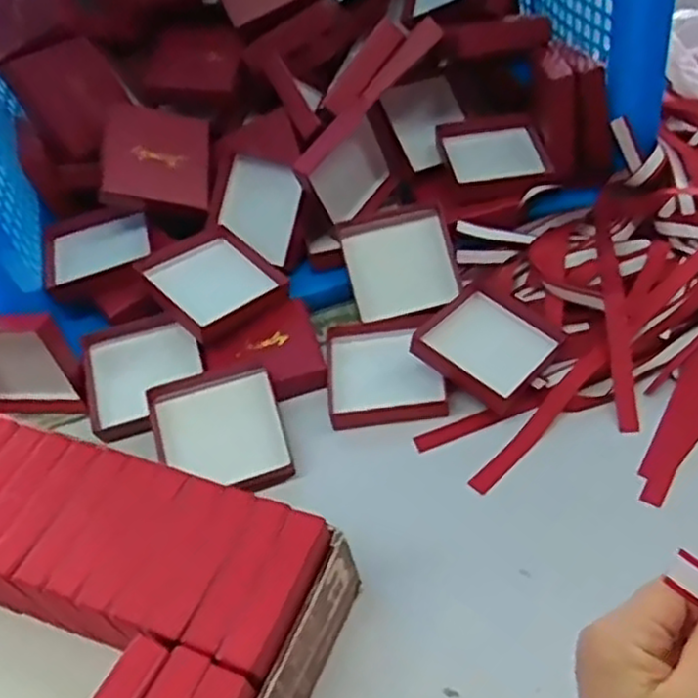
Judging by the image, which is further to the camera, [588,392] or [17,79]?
[17,79]

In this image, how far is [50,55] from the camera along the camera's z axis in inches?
28.01

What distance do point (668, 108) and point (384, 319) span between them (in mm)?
333

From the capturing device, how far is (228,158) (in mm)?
696

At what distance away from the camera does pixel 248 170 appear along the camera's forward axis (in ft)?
2.303

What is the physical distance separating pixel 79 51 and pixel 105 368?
309 millimetres

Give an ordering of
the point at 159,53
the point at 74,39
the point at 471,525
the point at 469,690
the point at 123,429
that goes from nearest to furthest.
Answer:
the point at 469,690
the point at 471,525
the point at 123,429
the point at 74,39
the point at 159,53

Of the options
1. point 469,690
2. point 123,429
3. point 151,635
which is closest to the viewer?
point 151,635

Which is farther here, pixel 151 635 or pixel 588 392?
pixel 588 392

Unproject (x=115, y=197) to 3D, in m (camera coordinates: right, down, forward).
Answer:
(-0.198, -0.129, 0.673)

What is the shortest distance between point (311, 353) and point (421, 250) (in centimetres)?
13.4

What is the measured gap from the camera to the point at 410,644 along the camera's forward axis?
17.80 inches

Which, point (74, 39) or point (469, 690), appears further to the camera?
point (74, 39)

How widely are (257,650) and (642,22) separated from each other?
0.556 m

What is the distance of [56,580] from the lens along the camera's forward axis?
0.414 m

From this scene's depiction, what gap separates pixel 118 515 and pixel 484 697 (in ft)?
0.797

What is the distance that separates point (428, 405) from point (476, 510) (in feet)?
0.305

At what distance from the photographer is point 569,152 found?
0.669 m

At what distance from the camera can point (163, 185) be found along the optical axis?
68.6 cm

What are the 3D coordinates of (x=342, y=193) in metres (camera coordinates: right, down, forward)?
(-0.003, -0.144, 0.698)

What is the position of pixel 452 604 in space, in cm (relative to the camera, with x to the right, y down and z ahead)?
(6.8, 16.9, 46.6)

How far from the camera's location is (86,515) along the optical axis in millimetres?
444

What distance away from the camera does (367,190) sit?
0.712 metres
